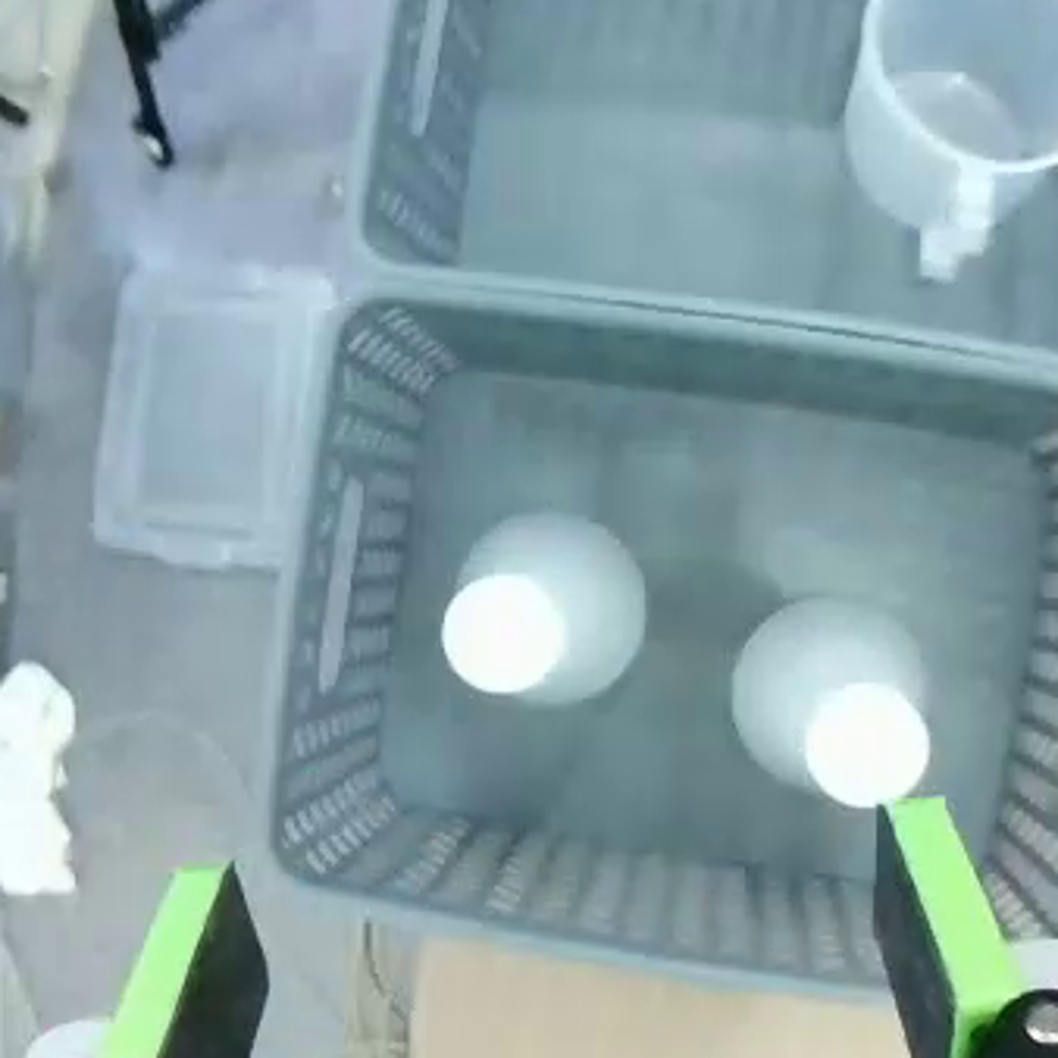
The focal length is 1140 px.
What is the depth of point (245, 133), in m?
1.48
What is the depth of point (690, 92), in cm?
49.4
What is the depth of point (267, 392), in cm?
143.6
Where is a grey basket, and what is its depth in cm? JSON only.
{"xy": [768, 461], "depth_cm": 48.4}
